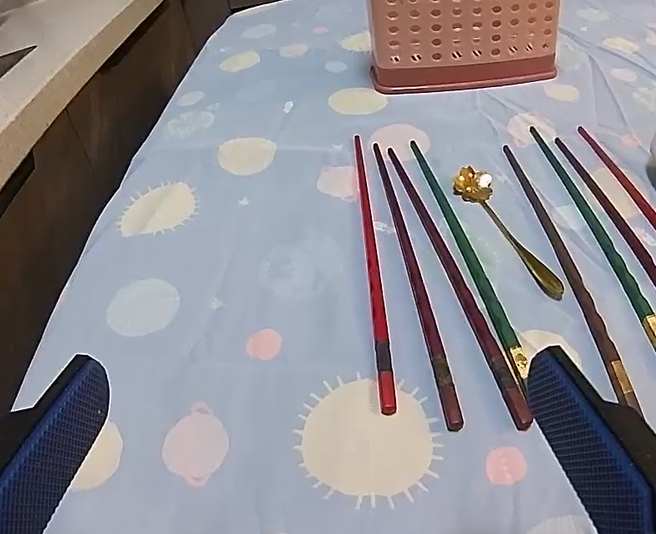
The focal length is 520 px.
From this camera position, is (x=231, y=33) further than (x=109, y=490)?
Yes

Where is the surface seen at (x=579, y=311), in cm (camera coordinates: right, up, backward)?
(14.0, -2.8, -26.3)

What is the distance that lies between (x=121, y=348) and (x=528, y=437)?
0.745 feet

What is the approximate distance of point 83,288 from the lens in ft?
1.069

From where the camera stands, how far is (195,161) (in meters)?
0.413

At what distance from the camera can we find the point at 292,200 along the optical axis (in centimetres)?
36.2

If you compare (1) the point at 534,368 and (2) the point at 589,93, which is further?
(2) the point at 589,93

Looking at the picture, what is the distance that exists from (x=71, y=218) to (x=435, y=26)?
44.5 centimetres

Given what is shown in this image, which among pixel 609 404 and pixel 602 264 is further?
pixel 602 264

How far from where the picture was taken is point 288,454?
0.761ft

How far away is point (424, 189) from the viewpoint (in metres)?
0.353

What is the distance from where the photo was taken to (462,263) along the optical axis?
0.990ft

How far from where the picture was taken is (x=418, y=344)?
26.7 cm

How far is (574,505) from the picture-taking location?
0.630 feet

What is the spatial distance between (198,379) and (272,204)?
14.5 centimetres

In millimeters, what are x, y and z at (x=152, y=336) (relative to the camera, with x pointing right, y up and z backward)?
(-103, -42, -291)

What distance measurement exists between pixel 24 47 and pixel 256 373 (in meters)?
0.641
